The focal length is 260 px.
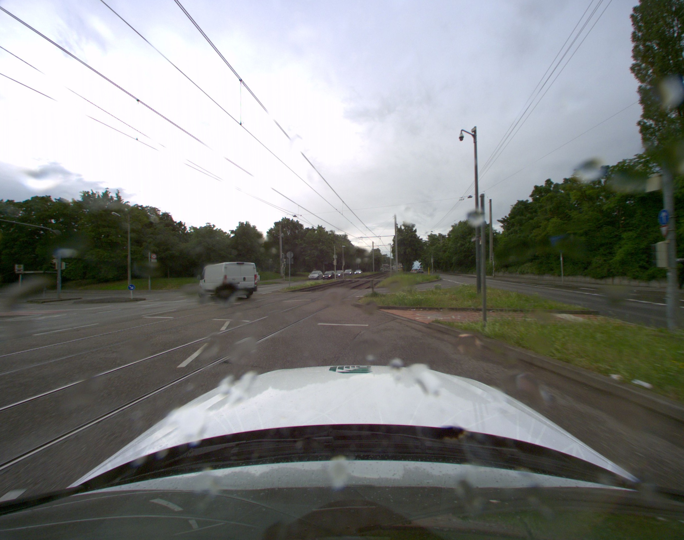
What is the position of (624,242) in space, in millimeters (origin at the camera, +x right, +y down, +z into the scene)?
(19755, -1855, 18186)

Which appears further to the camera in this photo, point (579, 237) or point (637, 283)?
point (579, 237)

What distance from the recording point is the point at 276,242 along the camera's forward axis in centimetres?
5695

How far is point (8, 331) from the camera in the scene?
799 centimetres

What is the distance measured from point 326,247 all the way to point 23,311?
148ft

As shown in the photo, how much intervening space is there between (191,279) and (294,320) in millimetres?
34095

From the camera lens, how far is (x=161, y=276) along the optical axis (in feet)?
136

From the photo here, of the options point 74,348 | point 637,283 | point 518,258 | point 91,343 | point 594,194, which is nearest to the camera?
point 74,348

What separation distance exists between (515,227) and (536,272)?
19.1 ft

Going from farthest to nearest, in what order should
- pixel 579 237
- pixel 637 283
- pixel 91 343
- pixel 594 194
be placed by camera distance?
1. pixel 594 194
2. pixel 579 237
3. pixel 637 283
4. pixel 91 343

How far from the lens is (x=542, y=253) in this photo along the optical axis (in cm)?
2351

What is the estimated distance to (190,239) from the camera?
142 feet

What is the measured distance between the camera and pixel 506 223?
110 ft

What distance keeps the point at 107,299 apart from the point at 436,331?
2402 centimetres

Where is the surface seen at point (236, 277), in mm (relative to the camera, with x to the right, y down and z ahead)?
(-6151, 493, 14314)

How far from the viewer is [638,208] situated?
17497 millimetres

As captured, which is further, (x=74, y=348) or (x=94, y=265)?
(x=94, y=265)

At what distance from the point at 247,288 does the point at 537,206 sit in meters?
31.3

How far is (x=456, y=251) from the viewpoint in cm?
5847

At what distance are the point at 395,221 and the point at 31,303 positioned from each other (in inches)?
1687

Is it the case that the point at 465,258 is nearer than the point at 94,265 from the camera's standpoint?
No

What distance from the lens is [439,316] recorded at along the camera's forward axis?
7.81 metres

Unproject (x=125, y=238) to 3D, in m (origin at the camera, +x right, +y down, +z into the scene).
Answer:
(-34.33, -4.53, 39.63)
